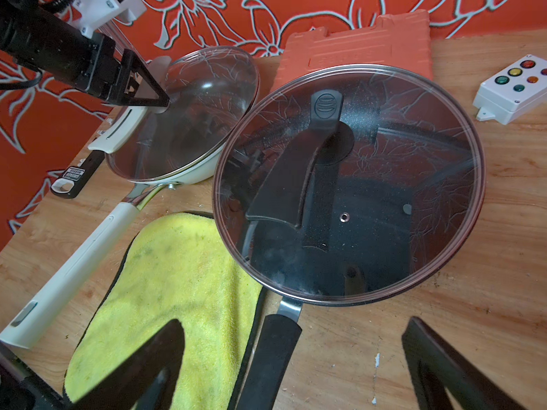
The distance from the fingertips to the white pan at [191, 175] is 33.1 centimeters.
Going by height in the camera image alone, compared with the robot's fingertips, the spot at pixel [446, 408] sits lower.
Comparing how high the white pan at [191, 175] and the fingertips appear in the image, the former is higher.
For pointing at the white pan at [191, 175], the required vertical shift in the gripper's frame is down.
